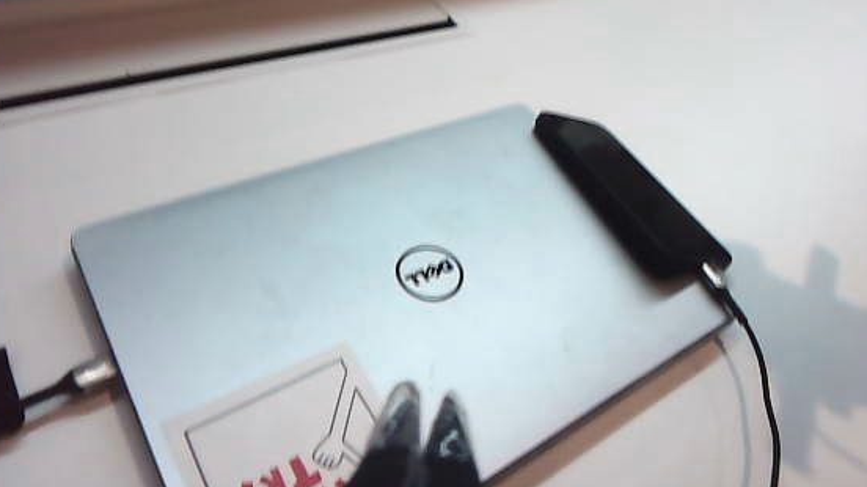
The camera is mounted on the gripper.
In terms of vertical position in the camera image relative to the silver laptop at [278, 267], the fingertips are further down.
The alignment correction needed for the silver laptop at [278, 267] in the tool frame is 11.3cm left and 17.4cm down.
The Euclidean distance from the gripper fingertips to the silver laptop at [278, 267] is 32.2cm.
